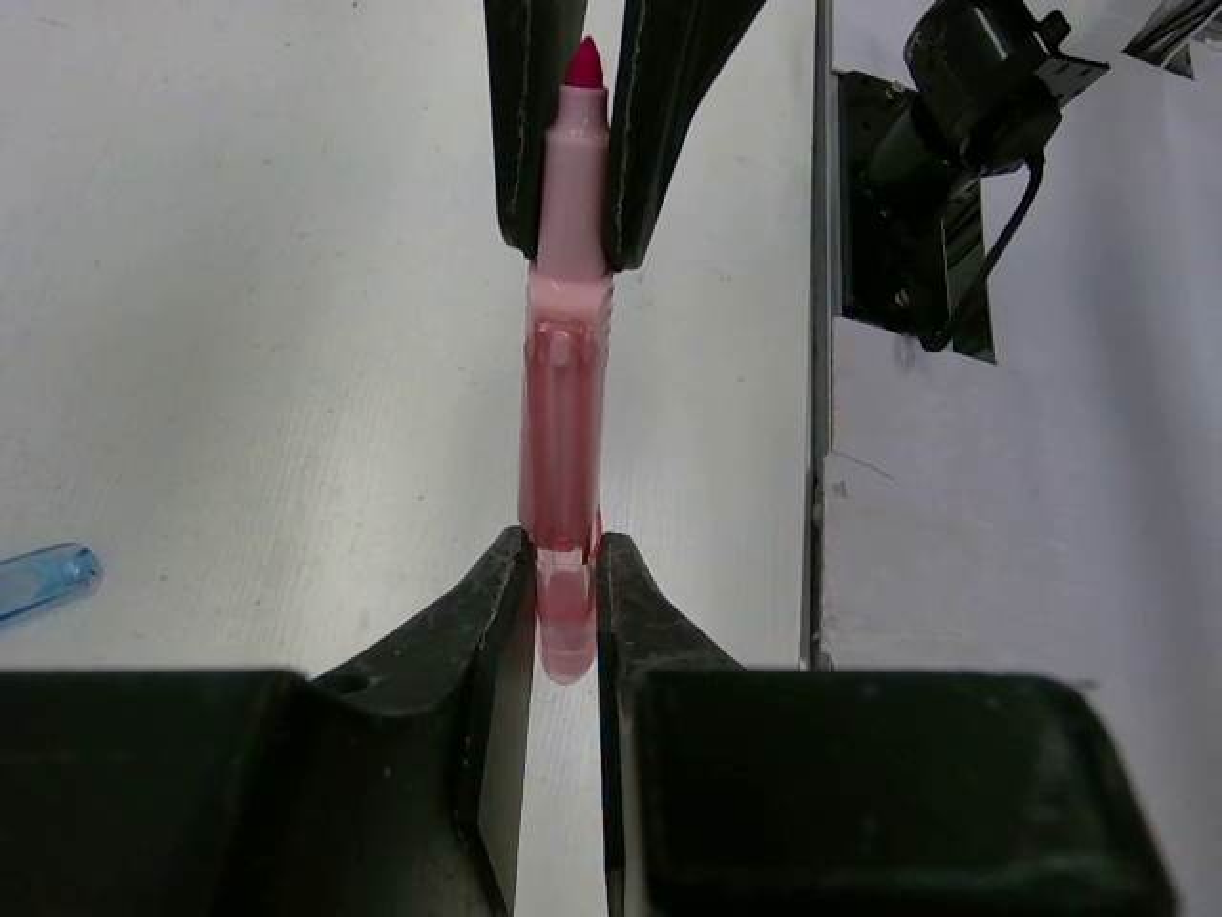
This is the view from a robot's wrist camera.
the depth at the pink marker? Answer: 11.0 cm
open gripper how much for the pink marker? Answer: 1.2 cm
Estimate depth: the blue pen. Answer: 29.1 cm
